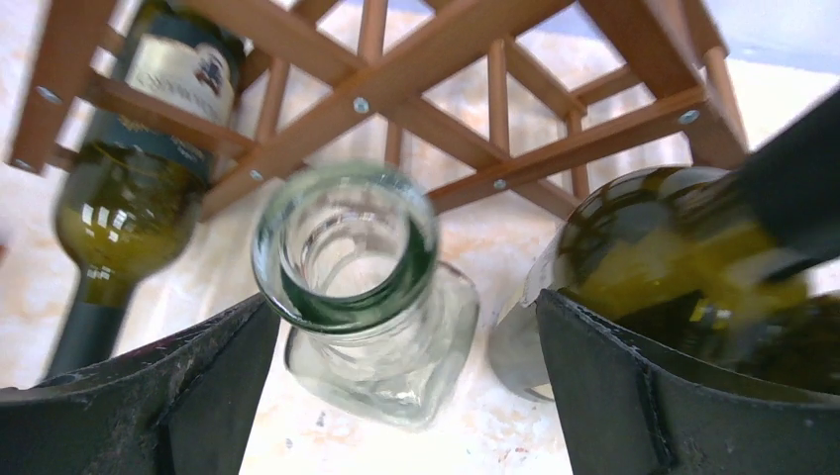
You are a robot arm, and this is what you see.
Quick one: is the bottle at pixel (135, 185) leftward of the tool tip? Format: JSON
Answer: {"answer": true}
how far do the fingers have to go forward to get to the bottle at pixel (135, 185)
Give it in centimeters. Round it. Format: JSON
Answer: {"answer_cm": 11}
